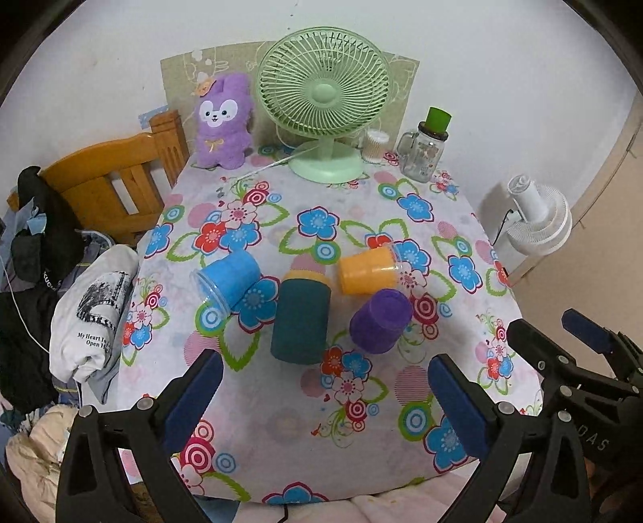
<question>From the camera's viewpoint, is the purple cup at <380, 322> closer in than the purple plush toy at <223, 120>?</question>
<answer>yes</answer>
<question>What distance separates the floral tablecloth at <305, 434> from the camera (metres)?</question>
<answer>0.263 m</answer>
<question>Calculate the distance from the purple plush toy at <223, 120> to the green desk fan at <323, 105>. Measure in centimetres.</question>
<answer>24.5 cm</answer>
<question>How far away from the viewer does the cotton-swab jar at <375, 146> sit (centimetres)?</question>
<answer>52.9 cm</answer>
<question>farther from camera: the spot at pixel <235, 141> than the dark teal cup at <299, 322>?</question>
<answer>yes</answer>
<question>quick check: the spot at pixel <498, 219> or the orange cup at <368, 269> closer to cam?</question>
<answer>the orange cup at <368, 269></answer>
